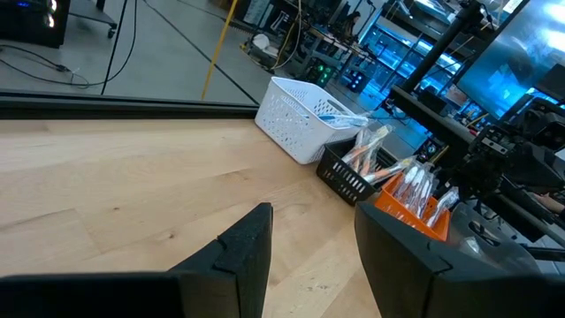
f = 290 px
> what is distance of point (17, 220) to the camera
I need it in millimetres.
193 mm
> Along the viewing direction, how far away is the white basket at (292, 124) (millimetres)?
466 mm
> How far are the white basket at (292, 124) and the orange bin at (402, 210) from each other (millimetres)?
214 mm
